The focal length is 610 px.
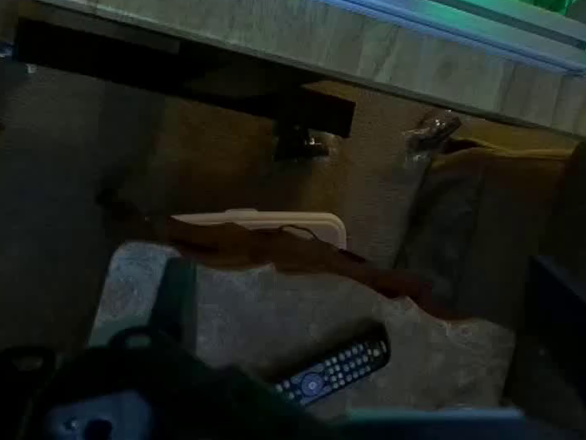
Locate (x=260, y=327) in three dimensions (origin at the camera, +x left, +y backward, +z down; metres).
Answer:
(0.037, -0.685, 0.120)

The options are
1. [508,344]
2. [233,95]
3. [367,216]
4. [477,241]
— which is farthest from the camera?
[367,216]

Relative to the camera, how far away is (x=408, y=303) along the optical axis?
2.443 feet

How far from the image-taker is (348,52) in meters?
0.52

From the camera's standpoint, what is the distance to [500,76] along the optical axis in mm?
571

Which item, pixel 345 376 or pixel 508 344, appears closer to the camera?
pixel 345 376

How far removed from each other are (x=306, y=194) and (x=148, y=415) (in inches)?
46.66

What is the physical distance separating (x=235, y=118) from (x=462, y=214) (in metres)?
0.48

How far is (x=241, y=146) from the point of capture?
123.7 centimetres

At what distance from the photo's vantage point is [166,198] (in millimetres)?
1206

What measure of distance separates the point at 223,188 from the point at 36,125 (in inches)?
15.02

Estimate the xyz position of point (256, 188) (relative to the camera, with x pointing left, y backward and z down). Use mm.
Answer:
(77, -1252, -66)

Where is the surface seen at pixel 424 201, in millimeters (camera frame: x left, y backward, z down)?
(-282, -1343, -40)

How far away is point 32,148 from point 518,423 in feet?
3.85

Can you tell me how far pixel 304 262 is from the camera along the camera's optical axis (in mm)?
745

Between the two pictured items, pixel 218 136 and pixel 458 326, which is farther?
pixel 218 136

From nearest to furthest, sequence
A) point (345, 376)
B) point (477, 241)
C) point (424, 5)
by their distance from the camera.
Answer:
point (424, 5), point (345, 376), point (477, 241)

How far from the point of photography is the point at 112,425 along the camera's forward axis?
0.11 m

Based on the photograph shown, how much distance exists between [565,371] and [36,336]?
1.18m

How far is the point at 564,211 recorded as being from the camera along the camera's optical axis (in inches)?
33.70

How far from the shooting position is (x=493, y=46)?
54.3 centimetres

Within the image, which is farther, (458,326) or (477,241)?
(477,241)

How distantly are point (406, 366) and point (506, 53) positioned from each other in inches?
15.20
